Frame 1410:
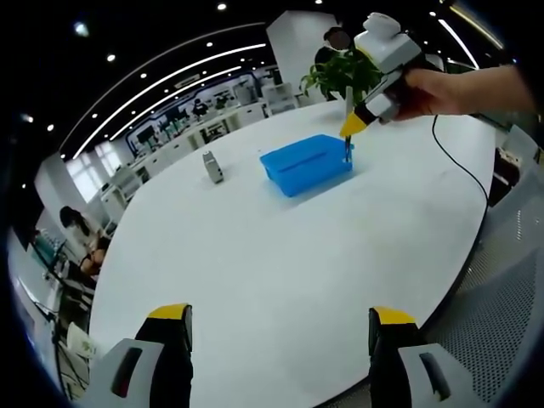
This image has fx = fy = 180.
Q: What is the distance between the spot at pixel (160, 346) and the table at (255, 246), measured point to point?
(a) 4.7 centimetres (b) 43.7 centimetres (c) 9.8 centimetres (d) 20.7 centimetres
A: (d) 20.7 centimetres
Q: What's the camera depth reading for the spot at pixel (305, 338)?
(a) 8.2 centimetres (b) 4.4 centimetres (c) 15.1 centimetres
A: (c) 15.1 centimetres
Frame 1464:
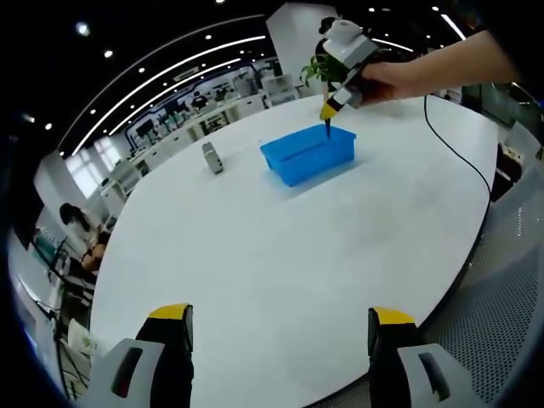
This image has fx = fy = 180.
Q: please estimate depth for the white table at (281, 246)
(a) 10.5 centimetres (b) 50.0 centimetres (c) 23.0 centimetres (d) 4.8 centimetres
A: (c) 23.0 centimetres
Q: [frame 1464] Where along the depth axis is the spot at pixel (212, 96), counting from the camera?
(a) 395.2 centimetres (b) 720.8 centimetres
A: (a) 395.2 centimetres
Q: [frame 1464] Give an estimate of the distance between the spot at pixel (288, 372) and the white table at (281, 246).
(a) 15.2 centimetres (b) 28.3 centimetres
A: (a) 15.2 centimetres
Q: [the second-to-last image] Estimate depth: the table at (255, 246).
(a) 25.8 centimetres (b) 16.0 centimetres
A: (a) 25.8 centimetres
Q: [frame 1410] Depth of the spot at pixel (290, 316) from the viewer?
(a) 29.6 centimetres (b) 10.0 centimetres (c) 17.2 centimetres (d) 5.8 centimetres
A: (c) 17.2 centimetres
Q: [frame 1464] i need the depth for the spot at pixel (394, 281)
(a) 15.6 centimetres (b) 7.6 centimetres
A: (a) 15.6 centimetres
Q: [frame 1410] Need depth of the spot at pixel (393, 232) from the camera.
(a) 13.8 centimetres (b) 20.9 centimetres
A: (b) 20.9 centimetres
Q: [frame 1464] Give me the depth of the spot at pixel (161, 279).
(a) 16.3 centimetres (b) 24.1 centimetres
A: (b) 24.1 centimetres
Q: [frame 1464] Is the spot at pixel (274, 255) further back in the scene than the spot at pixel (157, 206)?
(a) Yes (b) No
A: (b) No
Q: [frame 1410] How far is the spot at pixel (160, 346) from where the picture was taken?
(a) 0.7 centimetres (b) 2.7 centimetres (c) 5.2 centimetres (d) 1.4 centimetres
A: (c) 5.2 centimetres
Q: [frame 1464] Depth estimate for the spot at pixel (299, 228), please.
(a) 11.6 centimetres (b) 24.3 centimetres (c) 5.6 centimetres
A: (b) 24.3 centimetres
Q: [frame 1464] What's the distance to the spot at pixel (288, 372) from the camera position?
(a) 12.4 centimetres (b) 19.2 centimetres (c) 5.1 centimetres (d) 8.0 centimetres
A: (a) 12.4 centimetres
